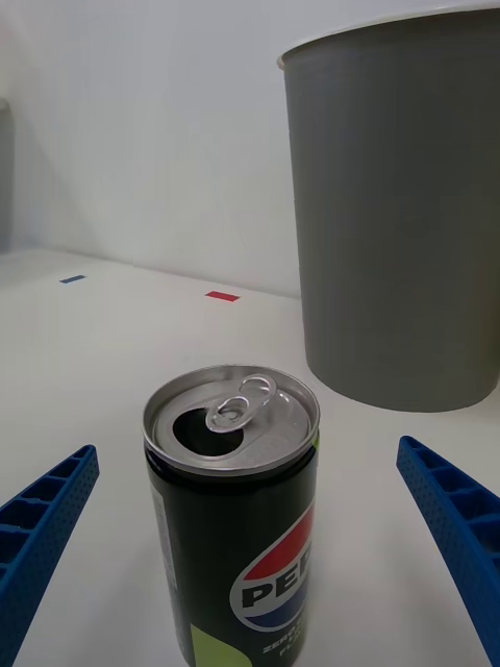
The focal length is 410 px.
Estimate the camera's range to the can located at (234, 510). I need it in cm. 10.2cm
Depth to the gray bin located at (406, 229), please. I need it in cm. 23.3cm
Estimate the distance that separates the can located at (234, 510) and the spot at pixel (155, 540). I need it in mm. 119mm
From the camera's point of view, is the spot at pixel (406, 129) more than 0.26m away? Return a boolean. False
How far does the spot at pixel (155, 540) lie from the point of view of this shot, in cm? 19.9cm
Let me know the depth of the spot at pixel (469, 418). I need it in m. 0.280m
